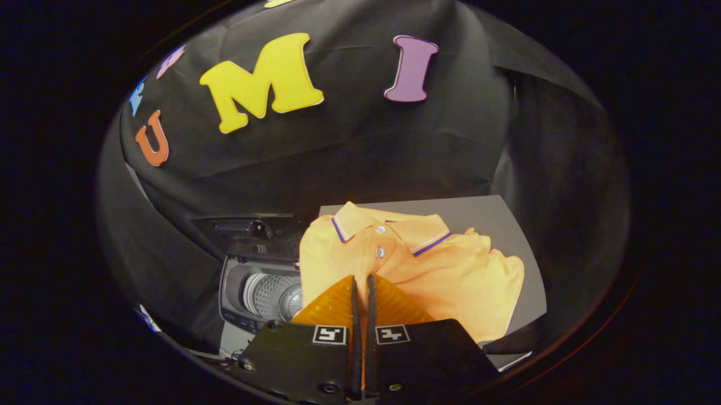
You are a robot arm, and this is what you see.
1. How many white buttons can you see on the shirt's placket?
Two
2. Are the camera and the spot at (223, 146) less than 110 centimeters apart?
Yep
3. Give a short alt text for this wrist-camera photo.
Gripper over an orange polo shirt
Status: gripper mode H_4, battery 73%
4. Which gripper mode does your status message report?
H_4
5. Is the spot at (404, 96) more distant from the camera than 20 centimeters?
Yep
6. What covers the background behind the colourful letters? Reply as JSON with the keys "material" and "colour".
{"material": "cloth", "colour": "black"}
7. Looking at this photo, what's the depth of the flat grey board at (507, 219)?
24.6 centimeters
8. Camera-wise, the small grey top-loading washing machine at (236, 298) or the spot at (248, 226), which is closer?
The spot at (248, 226)
